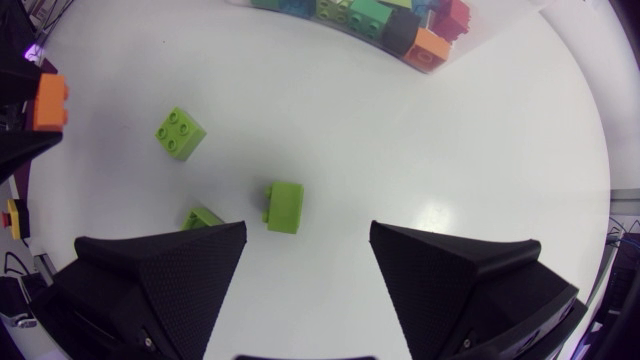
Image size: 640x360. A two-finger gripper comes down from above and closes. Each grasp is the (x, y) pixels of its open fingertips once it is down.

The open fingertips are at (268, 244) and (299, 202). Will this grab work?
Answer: No

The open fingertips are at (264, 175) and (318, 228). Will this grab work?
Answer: Yes

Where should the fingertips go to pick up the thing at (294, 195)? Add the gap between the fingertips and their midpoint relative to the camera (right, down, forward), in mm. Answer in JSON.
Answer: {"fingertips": [[255, 201], [318, 206]], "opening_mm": 47, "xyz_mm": [-18, 26, 162]}

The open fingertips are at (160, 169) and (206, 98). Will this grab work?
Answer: Yes

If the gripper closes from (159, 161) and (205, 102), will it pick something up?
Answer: Yes

